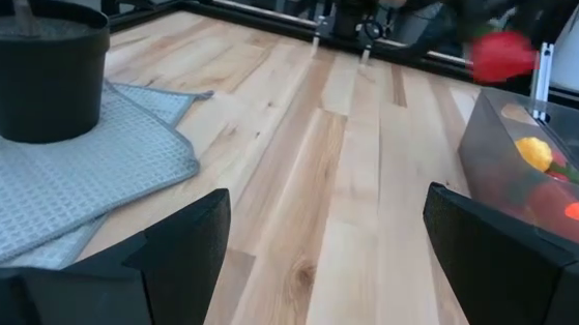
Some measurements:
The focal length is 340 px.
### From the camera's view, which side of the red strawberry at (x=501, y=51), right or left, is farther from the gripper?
right

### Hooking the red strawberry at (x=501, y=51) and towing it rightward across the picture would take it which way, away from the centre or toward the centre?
away from the centre

